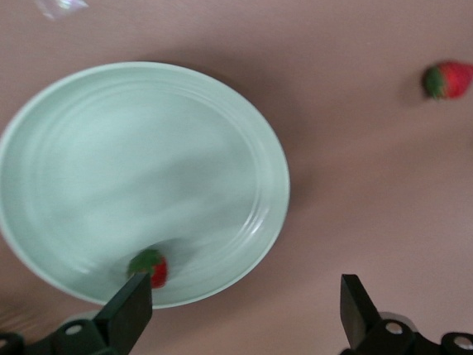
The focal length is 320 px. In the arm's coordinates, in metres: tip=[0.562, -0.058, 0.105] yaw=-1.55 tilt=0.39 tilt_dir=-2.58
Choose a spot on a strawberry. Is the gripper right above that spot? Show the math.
Strawberry: at (150, 260)
Spot straight below the gripper: (226, 185)
Gap right in the picture ≈ -0.066 m
Gap up in the picture ≈ -0.053 m
Picture right, in the arm's axes = (cos(yaw), sin(yaw)) = (cos(-1.55), sin(-1.55)) = (0.021, -1.000)
Picture up, in the arm's axes = (-sin(yaw), cos(yaw)) = (1.000, 0.021)
Move = gap right × picture right + gap up × picture up = -0.066 × (0.021, -1.000) + (-0.053) × (1.000, 0.021) = (-0.054, 0.065) m
New position = tip + move = (0.562, -0.058) + (-0.054, 0.065) = (0.508, 0.007) m
Distance to move = √((-0.054)² + 0.065²) = 0.085 m
Lined up (within 0.02 m)? 0.085 ≥ 0.02, so no
